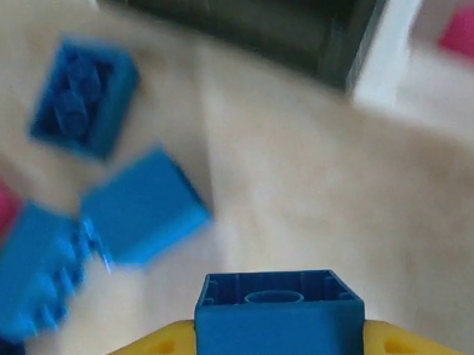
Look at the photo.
**Question:** To reach where the blue lego near 148,207 sits, must the blue block near 277,335 move closer to the camera or farther from the camera?
1. closer
2. farther
**Answer:** 2

**Question:** In the picture, is the blue block near 277,335 further left or further right than the blue lego near 148,207?
1. right
2. left
**Answer:** 1

**Question:** With an aperture of 9 centimetres, is the gripper wide enough for the blue lego near 148,207?
1. No
2. Yes
**Answer:** 2

**Question:** When the blue block near 277,335 is moved to the blue lego near 148,207, is the motion up or down in the image?
1. down
2. up
**Answer:** 2

